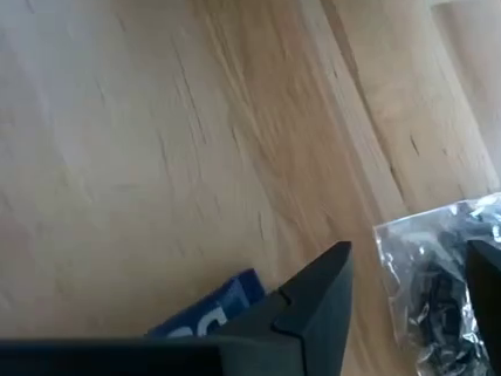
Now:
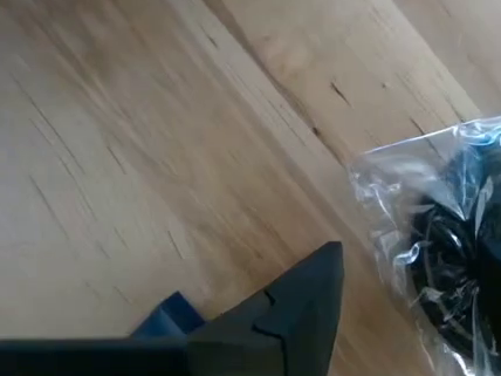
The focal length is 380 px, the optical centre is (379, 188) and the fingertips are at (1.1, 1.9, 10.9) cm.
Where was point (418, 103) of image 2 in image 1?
[465, 173]
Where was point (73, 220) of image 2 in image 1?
[183, 179]
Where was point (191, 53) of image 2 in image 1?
[316, 76]
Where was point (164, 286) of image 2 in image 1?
[243, 260]
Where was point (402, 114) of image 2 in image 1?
[453, 177]
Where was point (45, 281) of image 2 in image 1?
[143, 225]
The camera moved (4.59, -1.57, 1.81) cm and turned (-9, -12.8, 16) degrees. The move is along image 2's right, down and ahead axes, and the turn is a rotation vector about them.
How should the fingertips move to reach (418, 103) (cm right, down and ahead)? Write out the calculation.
In image 1: (465, 173)
Lens distortion: small
With the camera's turn undone = (465, 173) rotated by (9, 12.8, -16) degrees = (546, 71)
Parallax in x = 546 - 418 = 128 px
Pixels from centre = 546 - 379 = 167 px
Depth = (focal length × move right - pixels from centre × move ahead) / parallax = (380 × 4.59 - 167 × 1.81) / 128 = (1744.2 - 302.27) / 128 = 1441.93 / 128 = 11.3 cm
Right of the camera = (x - centre x) × depth / focal length = (418 - 379) × 11.3 / 380 = 1.2 cm
Down from the camera = (y - centre y) × depth / focal length = (103 - 188) × 11.3 / 380 = -2.5 cm
Offset = (right, down, depth) - fingertips = (1.2, -2.5, 11.3) - (1.1, 1.9, 10.9) = (0.1, -4.4, 0.4) cm
Between the fingers? no
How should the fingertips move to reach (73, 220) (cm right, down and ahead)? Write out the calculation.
In image 1: (183, 179)
Lens distortion: small
With the camera's turn undone = (183, 179) rotated by (9, 12.8, -16) degrees = (276, 162)
Parallax in x = 276 - 73 = 203 px
Pixels from centre = 276 - 379 = -103 px
Depth = (focal length × move right - pixels from centre × move ahead) / parallax = (380 × 4.59 - (-103) × 1.81) / 203 = (1744.2 - (-186.43)) / 203 = 1930.63 / 203 = 9.5 cm
Right of the camera = (x - centre x) × depth / focal length = (73 - 379) × 9.5 / 380 = -7.7 cm
Down from the camera = (y - centre y) × depth / focal length = (220 - 188) × 9.5 / 380 = 0.8 cm
Offset = (right, down, depth) - fingertips = (-7.7, 0.8, 9.5) - (1.1, 1.9, 10.9) = (-8.8, -1.1, -1.4) cm
Between the fingers? no
